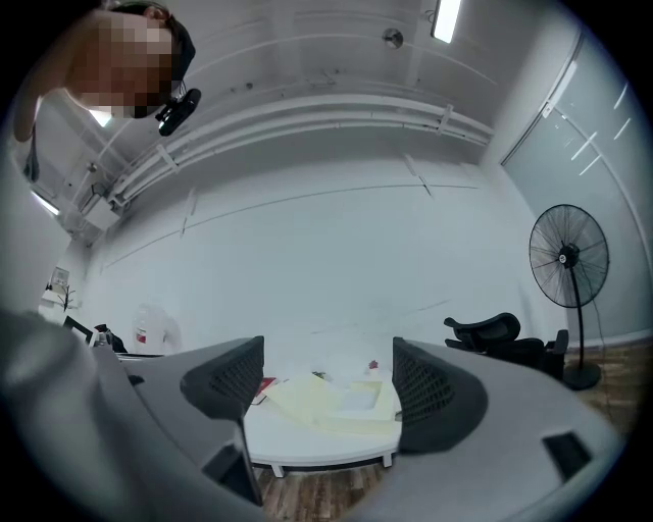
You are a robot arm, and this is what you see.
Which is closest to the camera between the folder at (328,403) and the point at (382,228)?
the folder at (328,403)
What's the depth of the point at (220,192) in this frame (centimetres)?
about 136.2 centimetres
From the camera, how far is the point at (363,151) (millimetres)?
about 1512 millimetres
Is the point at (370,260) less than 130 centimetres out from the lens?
yes
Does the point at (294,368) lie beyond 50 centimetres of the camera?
yes
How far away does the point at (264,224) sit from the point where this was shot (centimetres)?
about 116.7 centimetres
